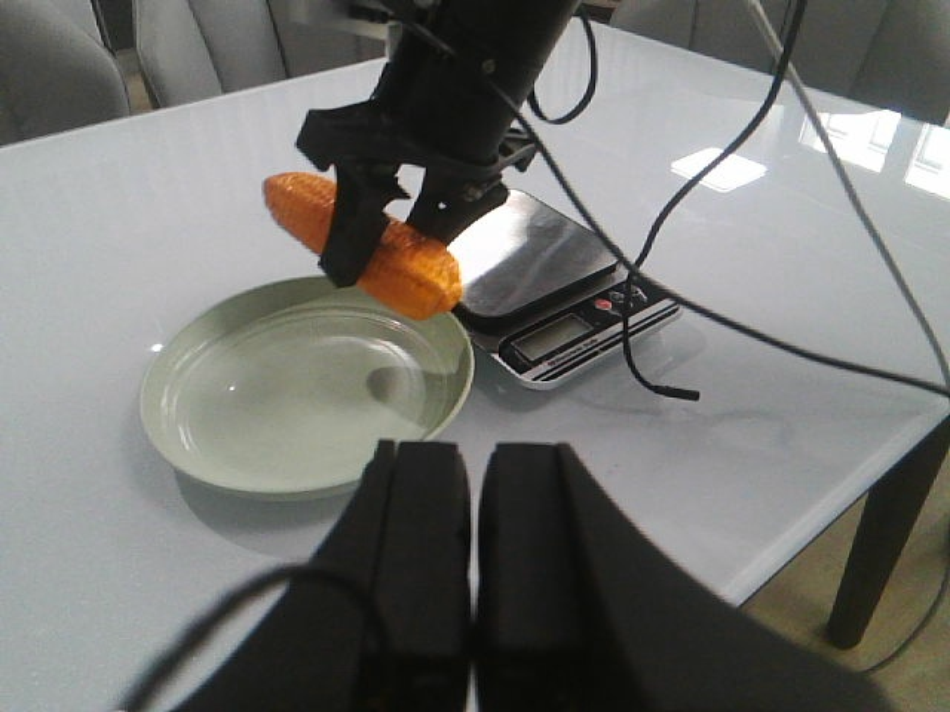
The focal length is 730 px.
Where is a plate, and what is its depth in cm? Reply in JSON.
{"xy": [272, 399], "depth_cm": 45.2}
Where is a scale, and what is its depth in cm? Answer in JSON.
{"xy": [539, 307], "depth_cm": 48.9}
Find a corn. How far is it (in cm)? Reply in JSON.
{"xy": [410, 273], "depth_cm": 38.6}
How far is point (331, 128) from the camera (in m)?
0.338
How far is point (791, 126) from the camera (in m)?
0.801
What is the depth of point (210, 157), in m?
0.747
